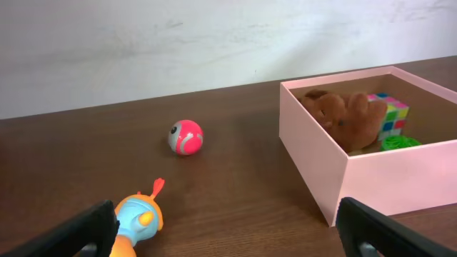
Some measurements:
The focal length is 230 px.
Is the fingertip distance to the blue-and-orange toy located at x=136, y=221 shorter than 0.4 m? True or false?
true
Is the fingertip distance to the container located at x=371, y=178 shorter than 0.4 m? True or false?
true
